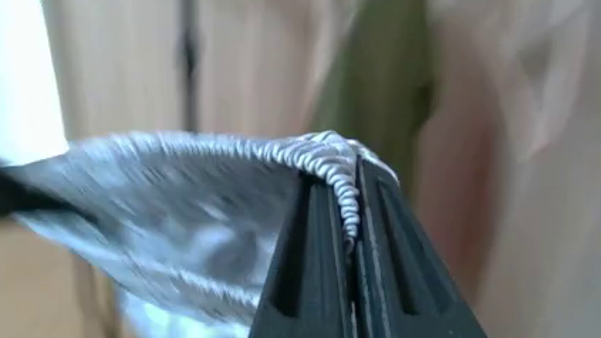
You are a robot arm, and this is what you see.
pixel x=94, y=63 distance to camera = 1122 mm
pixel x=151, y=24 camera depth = 960 mm
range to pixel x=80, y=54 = 1143 mm
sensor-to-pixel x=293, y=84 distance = 868 mm
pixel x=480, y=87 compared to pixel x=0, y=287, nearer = pixel x=480, y=87
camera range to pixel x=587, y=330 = 702 mm
